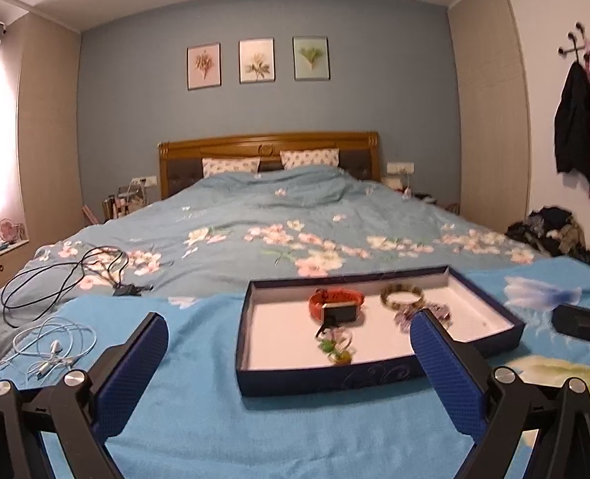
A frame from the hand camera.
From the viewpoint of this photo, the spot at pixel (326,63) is 2.18 m away.
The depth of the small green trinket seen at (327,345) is 0.30 m.
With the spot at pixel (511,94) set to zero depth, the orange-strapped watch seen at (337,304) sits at -1.24 m.
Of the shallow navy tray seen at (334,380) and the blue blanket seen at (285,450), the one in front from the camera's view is the blue blanket.
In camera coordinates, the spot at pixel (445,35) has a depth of 2.10 m.
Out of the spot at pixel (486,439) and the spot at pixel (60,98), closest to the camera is the spot at pixel (486,439).
